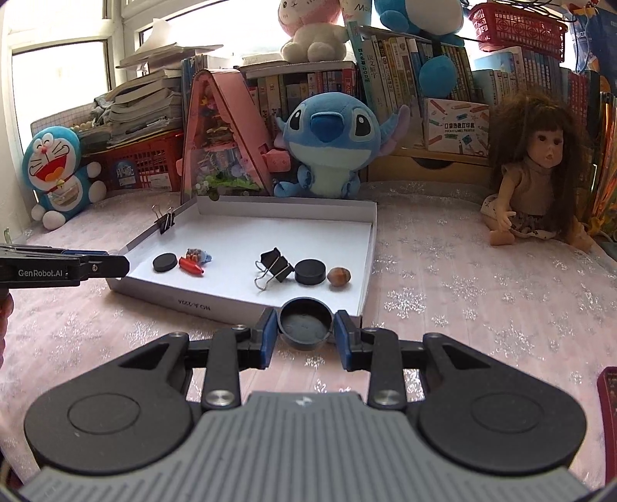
**Is the distance from the camera to the spot at x=483, y=184 greater than the distance to the spot at x=149, y=202? Reply YES or NO.**
NO.

**hey which is further back, the spot at x=212, y=23 or the spot at x=215, y=291**
The spot at x=212, y=23.

**Which has more distance from the camera: the spot at x=278, y=146 or the spot at x=86, y=185?**
The spot at x=86, y=185.

**So how far away from us is the spot at x=312, y=387 in this picture (cm)?**
19.6 cm.

